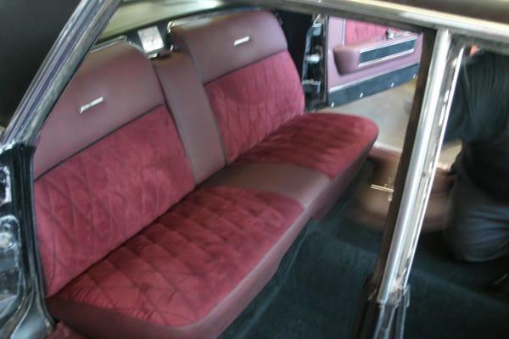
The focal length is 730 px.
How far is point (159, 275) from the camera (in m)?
1.637
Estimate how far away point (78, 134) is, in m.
1.667
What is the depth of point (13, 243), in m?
1.468
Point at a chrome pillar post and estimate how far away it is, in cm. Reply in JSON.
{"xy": [422, 163], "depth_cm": 113.5}
